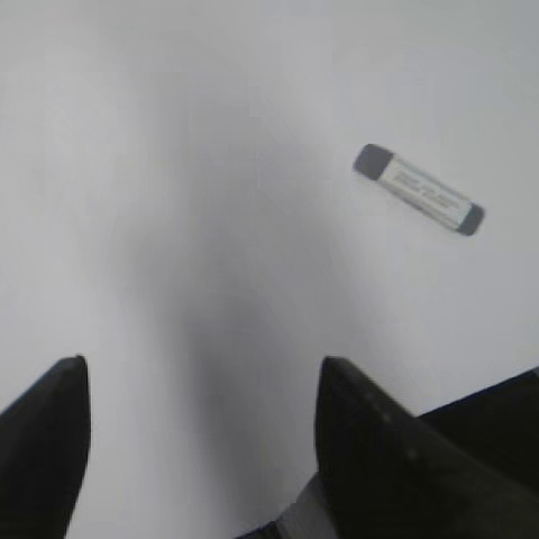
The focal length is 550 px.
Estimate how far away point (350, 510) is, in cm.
9.8
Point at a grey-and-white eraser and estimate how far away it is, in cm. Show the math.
Location: (444, 204)
Edges: (360, 153), (478, 225)
Span in pixels = sqrt((478 - 360)**2 + (225 - 153)**2) = 138 px
Real span ~ 6.6 cm
Depth = focal length * real span / span in pixels = 550 * 6.6 / 138 = 26.3 cm
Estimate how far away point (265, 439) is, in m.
0.289
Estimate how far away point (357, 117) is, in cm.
27.2
